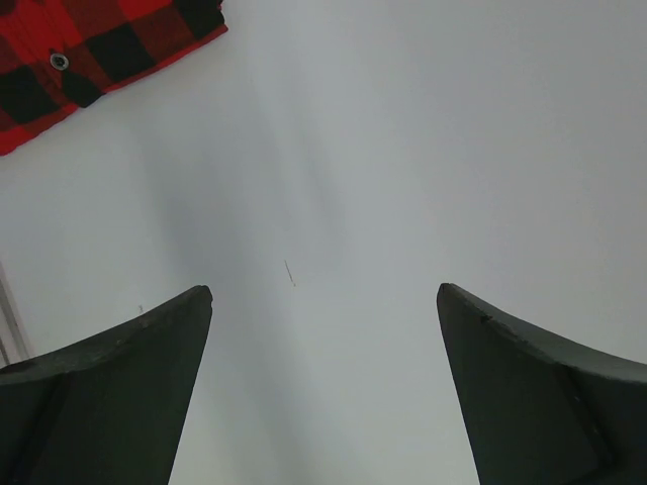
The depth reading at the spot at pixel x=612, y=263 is 0.374 m.
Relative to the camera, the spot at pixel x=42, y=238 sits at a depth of 0.352 m.
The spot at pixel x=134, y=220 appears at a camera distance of 0.354 m.
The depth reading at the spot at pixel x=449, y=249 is 0.364 m.
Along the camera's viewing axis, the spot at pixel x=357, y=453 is 0.375 m out.
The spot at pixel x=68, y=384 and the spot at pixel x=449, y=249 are 0.337 m apart.
